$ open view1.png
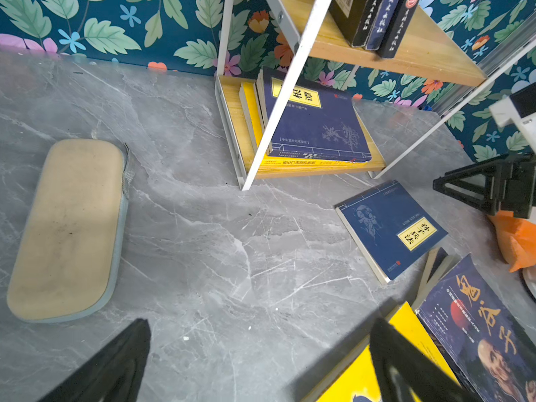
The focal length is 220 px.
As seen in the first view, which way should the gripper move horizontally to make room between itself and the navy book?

left

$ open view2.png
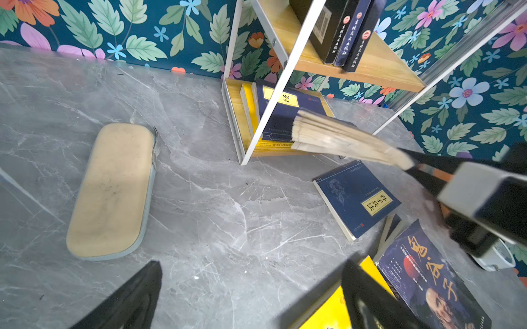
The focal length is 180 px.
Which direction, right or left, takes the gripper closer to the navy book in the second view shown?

right

